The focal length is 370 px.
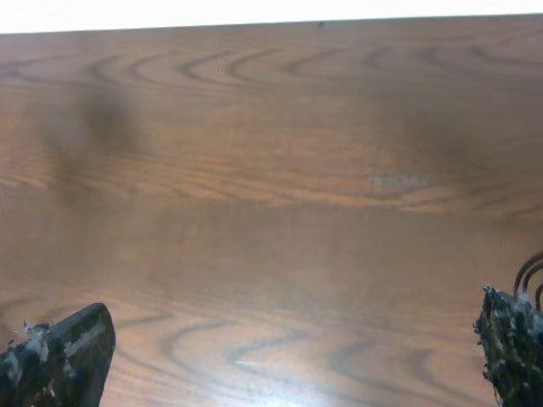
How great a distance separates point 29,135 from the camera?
2.310 ft

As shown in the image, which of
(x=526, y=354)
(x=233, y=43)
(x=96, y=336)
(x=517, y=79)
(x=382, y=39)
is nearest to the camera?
(x=526, y=354)

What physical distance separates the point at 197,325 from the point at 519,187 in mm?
489

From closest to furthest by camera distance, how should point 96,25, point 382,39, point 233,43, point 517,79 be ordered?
point 517,79
point 382,39
point 233,43
point 96,25

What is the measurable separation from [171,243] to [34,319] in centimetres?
24.3

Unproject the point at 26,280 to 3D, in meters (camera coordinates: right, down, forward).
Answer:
(-0.395, 0.125, 0.603)

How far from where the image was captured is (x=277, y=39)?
660mm

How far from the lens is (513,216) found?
0.48 m

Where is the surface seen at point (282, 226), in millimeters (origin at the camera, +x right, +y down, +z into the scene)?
(16, 34, 543)

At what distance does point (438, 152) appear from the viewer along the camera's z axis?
0.53 meters

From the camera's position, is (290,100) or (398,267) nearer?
(398,267)

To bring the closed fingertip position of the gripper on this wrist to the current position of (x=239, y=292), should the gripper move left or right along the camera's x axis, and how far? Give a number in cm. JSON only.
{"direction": "left", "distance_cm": 4.9}

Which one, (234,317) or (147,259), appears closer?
(234,317)

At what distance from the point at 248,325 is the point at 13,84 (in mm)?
690

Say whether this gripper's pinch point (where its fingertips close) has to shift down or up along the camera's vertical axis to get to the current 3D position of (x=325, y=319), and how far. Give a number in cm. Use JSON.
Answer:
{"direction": "down", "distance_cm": 12.0}

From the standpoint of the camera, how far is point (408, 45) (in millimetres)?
600

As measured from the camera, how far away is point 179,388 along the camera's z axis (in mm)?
500

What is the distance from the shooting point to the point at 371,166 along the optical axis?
0.55m

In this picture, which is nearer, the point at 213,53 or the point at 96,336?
the point at 96,336

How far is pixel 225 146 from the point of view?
608mm

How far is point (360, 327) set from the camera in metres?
0.48

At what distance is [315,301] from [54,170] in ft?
1.68

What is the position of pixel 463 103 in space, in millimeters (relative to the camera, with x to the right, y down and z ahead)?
(294, -153, 548)

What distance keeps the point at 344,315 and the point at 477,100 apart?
382mm

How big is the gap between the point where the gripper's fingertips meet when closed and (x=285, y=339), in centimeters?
42.3

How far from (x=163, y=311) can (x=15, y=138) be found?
0.47m

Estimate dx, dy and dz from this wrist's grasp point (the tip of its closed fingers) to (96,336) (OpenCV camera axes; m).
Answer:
(-0.046, -0.002, -0.004)
